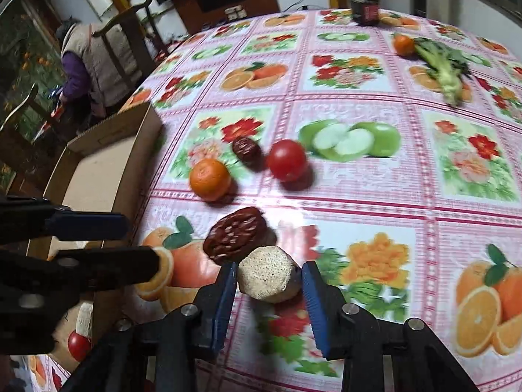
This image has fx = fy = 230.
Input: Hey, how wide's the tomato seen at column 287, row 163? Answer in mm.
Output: 27 mm.
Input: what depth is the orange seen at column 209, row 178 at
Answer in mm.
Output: 164 mm.
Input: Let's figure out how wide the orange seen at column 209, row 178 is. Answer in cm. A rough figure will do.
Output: 3 cm.
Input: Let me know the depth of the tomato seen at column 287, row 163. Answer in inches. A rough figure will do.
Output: 6 in.
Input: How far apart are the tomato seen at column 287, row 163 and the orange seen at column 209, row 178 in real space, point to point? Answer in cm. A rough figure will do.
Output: 6 cm.
